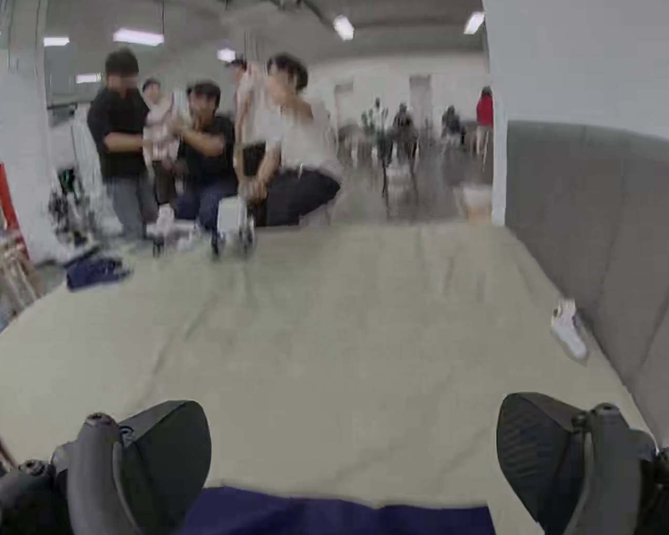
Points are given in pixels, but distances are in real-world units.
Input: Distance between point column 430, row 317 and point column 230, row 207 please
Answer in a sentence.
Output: The distance from point column 430, row 317 to point column 230, row 207 is 79.3 centimetres.
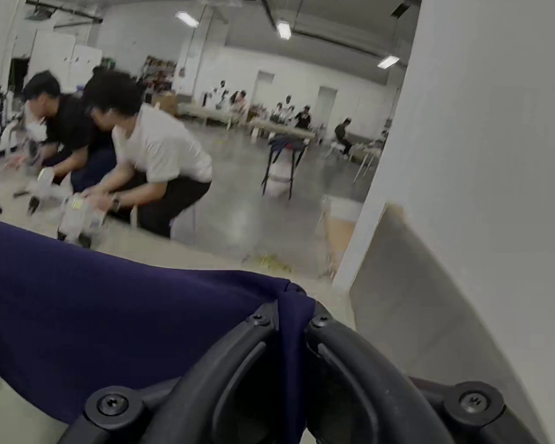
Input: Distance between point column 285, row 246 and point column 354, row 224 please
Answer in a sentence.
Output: The distance from point column 285, row 246 to point column 354, row 224 is 106.5 centimetres.
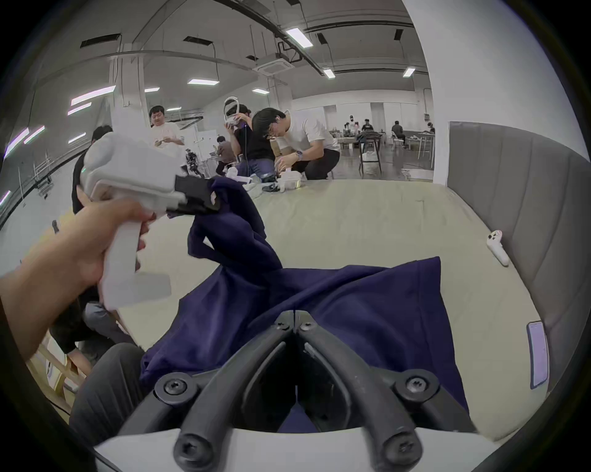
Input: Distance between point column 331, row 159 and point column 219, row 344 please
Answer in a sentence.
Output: The distance from point column 331, row 159 to point column 219, row 344 is 139.7 centimetres.
